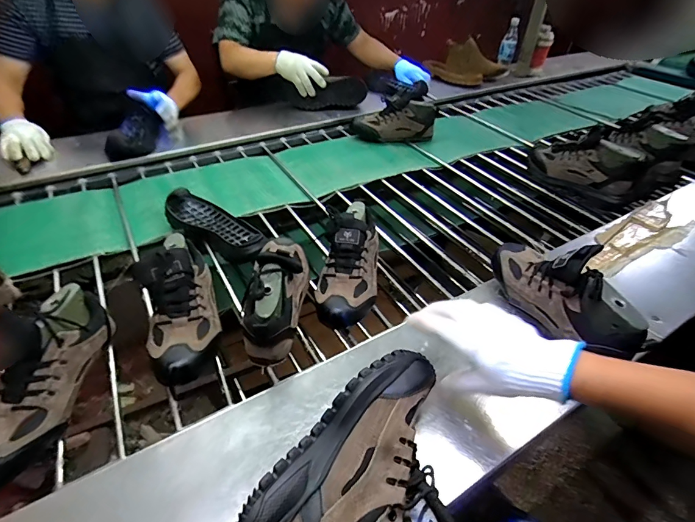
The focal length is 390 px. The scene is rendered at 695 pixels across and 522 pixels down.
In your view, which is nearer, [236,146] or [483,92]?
[236,146]

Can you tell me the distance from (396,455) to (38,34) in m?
1.440

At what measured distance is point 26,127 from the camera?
1.016m

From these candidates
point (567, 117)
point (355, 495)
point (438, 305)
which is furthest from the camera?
point (567, 117)

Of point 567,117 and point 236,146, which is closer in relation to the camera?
point 236,146

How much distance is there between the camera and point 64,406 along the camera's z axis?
0.506 meters

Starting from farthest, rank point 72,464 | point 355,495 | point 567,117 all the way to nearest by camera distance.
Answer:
point 567,117
point 72,464
point 355,495

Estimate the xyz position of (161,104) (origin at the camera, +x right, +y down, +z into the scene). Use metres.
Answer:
(-0.526, -0.443, 1.113)

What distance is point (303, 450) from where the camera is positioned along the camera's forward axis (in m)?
0.390

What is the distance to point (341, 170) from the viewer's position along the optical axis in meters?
1.066

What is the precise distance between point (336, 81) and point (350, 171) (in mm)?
414

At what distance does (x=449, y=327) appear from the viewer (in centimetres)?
47.2

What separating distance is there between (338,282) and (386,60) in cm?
119.4

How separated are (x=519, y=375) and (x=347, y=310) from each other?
27.1 cm

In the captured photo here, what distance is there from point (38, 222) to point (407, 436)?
877 millimetres

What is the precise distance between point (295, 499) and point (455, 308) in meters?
0.280

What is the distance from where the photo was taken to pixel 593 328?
0.531 m

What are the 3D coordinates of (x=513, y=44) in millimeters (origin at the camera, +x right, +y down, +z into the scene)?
(701, -918, 1663)

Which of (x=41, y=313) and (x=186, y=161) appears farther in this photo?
(x=186, y=161)

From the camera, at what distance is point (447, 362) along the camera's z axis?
57.7 cm

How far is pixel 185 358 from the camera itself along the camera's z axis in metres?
0.531

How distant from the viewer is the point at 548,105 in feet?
5.202

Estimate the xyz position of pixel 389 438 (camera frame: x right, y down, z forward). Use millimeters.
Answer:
(43, 182, 401)
